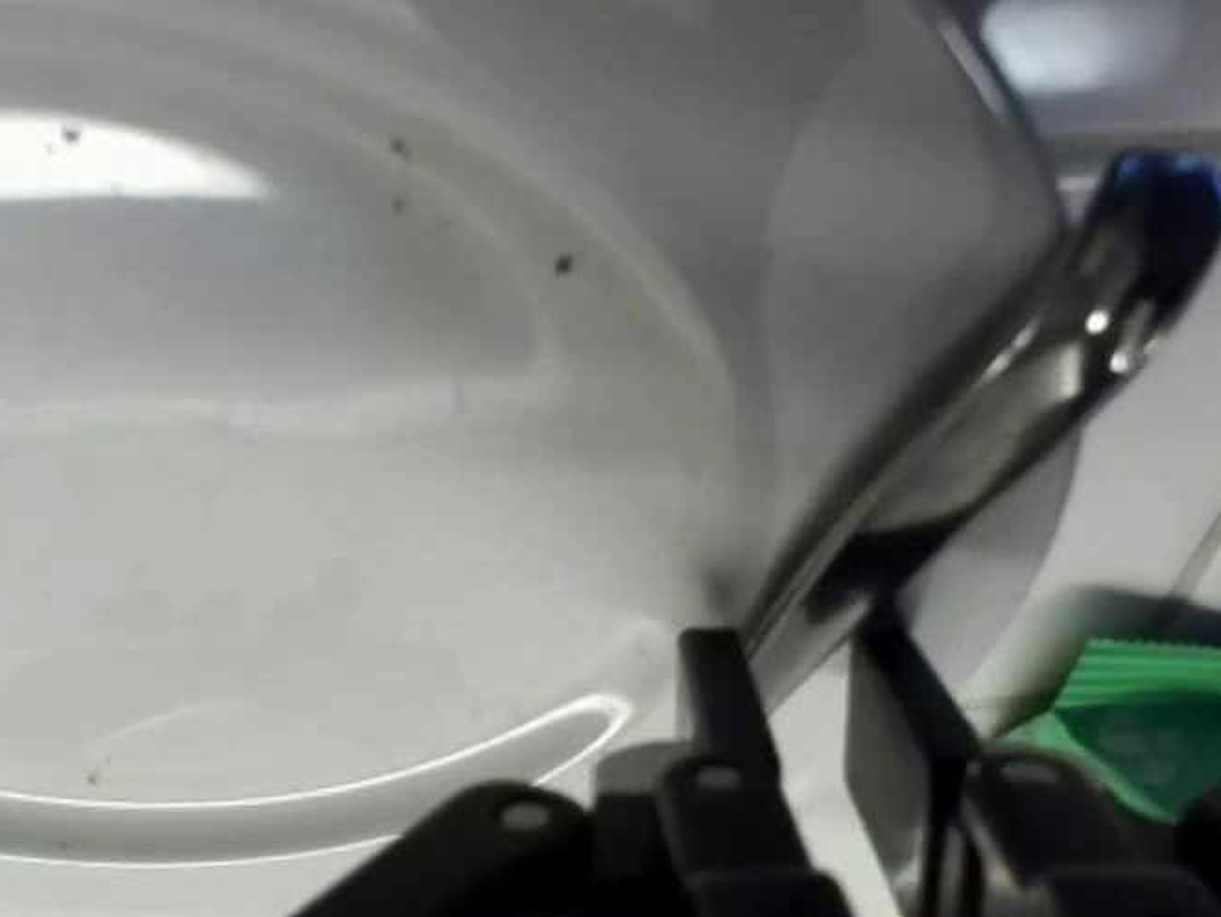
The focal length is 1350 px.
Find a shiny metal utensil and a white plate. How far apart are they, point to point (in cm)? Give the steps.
Shiny metal utensil: pixel (1048, 355), depth ≈ 13.4 cm
White plate: pixel (148, 318), depth ≈ 13.8 cm
Difference across the image ≈ 9.0 cm
Depth difference = 13.8 - 13.4 = 0.4 cm
Total distance = sqrt(difference across the image^2 + depth difference^2) = sqrt(9.0^2 + 0.4^2) = 9.0 cm
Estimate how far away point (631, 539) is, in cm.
16.5
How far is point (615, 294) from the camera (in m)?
0.136
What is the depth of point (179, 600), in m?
0.173
